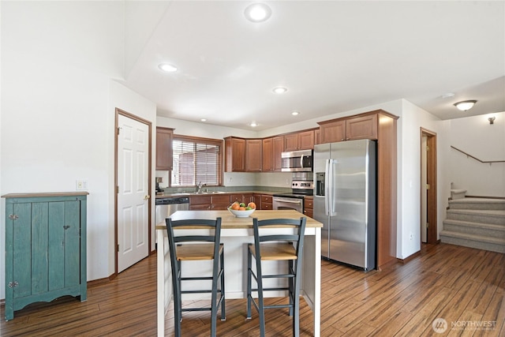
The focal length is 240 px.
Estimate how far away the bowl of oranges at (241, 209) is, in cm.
228.3
